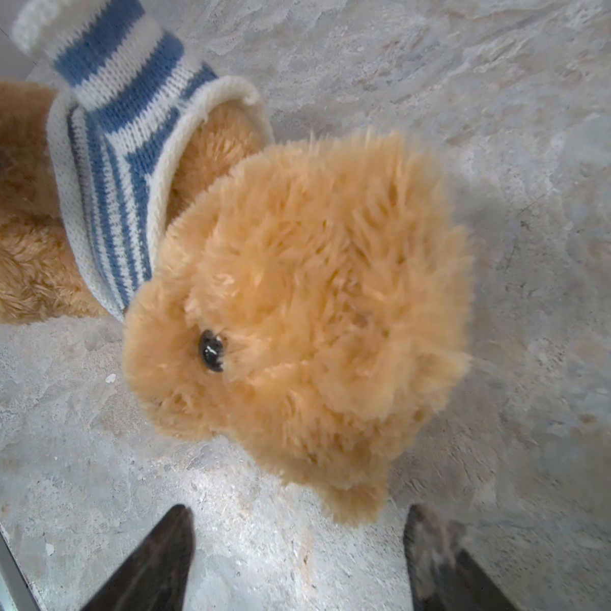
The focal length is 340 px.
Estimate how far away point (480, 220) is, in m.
0.195
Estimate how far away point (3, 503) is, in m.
0.260
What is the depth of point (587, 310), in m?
0.165
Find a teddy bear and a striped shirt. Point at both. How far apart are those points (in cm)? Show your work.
Teddy bear: pixel (277, 266), depth ≈ 9.2 cm
Striped shirt: pixel (141, 92), depth ≈ 12.5 cm
Gap in the image plane ≈ 8.2 cm
Depth gap = 12.5 - 9.2 = 3.3 cm
Distance = √(gap in the image plane² + depth gap²) = √(8.2² + 3.3²) = 8.8 cm
